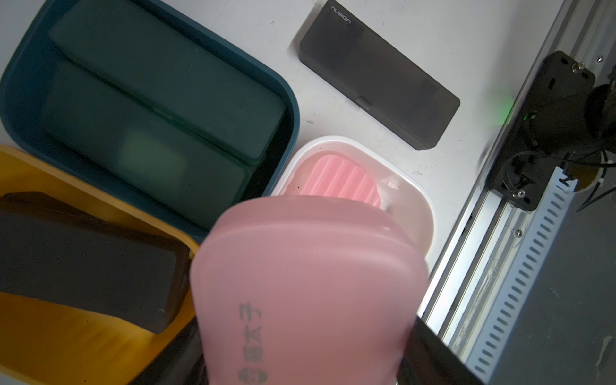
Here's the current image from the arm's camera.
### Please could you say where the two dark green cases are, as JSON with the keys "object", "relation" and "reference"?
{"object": "two dark green cases", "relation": "in", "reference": "dark teal tray"}

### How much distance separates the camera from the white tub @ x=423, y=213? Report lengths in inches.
About 9 inches from the camera.

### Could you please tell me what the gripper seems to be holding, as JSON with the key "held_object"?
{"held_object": "a smooth pink case with faint characters on it"}

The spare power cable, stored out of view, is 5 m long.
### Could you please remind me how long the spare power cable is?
The spare power cable is 5 m long.

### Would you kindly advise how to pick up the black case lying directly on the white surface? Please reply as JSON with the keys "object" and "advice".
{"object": "black case on the white surface", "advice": "Grip it gently across its narrower sides, near the middle, and lift it straight up."}

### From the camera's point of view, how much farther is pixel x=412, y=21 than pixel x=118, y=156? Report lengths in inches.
Approximately 3 inches.

